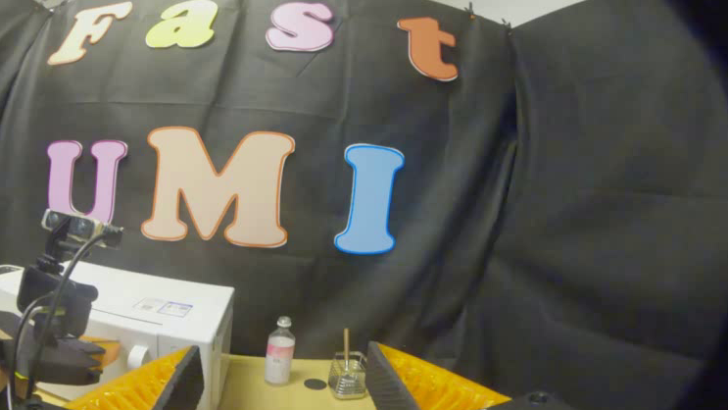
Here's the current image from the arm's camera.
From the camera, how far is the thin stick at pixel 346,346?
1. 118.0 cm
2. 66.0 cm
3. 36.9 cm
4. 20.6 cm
2
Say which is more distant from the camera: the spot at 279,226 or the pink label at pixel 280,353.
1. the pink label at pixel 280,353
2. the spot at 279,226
2
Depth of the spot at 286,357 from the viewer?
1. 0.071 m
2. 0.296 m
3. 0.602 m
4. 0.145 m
3
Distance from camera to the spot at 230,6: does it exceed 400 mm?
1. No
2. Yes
2
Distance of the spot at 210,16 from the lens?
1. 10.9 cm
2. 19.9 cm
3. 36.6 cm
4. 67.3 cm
4
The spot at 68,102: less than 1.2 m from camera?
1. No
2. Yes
2
